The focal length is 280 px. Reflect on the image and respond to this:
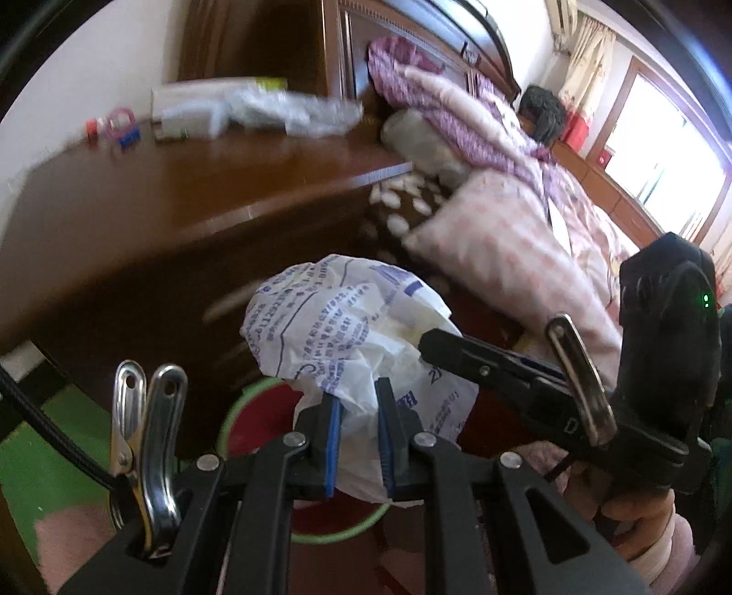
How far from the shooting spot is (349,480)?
0.416ft

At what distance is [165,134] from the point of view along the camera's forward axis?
0.218 meters

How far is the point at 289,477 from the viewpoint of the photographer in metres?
0.066

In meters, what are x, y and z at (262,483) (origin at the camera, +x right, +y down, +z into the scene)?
(-0.023, 0.043, 0.058)

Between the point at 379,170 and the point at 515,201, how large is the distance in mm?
195

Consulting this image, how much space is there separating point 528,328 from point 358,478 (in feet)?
0.908

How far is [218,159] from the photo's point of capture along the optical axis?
202 mm

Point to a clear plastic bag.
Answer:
(293, 107)

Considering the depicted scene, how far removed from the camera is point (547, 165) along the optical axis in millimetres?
616

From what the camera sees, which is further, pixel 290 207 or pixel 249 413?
pixel 249 413

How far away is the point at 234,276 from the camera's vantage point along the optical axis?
0.246m

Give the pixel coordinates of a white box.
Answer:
(192, 94)

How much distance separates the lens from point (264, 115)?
252mm

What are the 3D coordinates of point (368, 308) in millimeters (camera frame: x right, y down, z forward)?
(6, -2, 136)

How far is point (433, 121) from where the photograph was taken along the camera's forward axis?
398 millimetres

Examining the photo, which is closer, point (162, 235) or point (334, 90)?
point (162, 235)

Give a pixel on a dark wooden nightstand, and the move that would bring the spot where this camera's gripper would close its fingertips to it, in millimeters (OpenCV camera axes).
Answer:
[160,201], offset (-133, -111, 17)

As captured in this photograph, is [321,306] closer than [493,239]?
Yes

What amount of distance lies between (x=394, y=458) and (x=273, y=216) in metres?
0.170

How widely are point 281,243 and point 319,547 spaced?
51.7 centimetres
